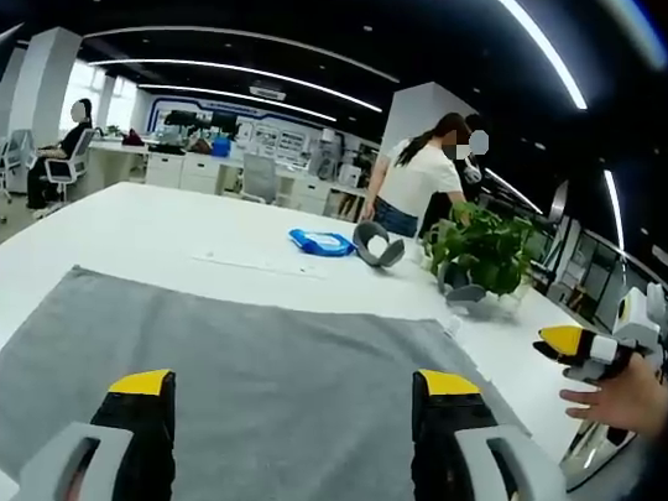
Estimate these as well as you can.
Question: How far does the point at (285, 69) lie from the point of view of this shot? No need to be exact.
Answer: about 4.11 metres

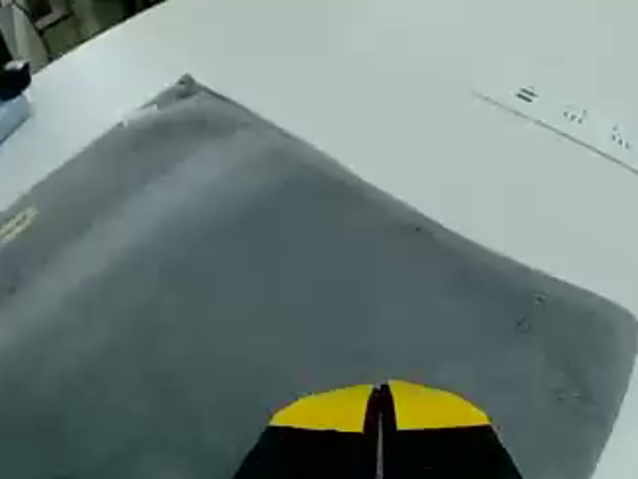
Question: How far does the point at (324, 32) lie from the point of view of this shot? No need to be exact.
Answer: about 0.37 metres

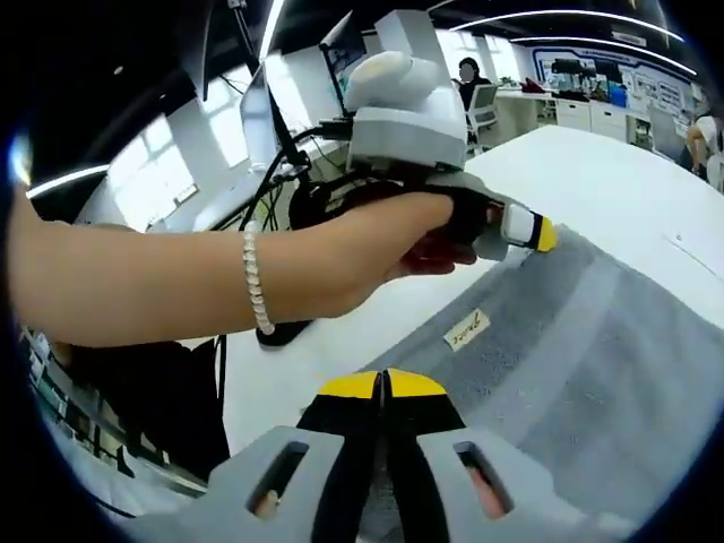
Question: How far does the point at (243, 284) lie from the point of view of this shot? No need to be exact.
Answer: about 0.09 metres

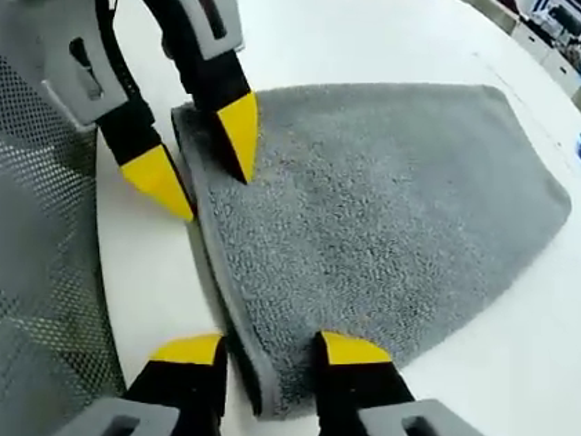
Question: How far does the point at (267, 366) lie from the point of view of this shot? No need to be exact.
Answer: about 0.11 metres

